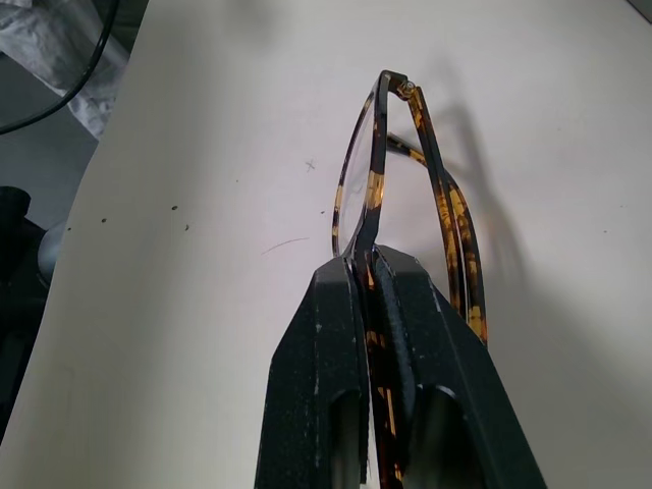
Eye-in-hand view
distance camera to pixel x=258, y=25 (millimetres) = 202
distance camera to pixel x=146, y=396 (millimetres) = 126
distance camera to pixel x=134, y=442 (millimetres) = 120
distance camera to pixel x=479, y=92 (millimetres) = 137
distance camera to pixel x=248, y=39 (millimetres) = 200
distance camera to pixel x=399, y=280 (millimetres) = 76
